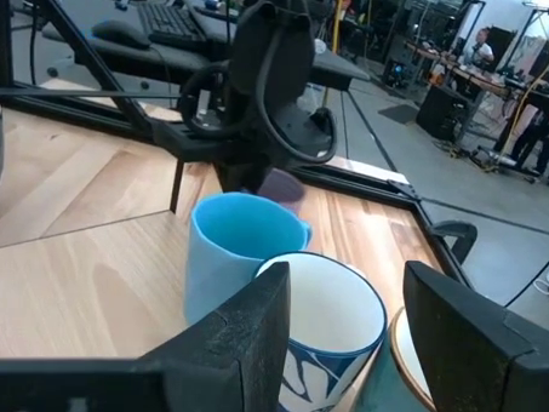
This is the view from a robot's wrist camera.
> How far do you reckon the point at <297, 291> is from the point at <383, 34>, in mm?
Roughly 5602 mm.
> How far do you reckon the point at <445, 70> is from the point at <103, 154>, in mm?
Roughly 5031 mm.
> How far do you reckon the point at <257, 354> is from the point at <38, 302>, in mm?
Roughly 315 mm.
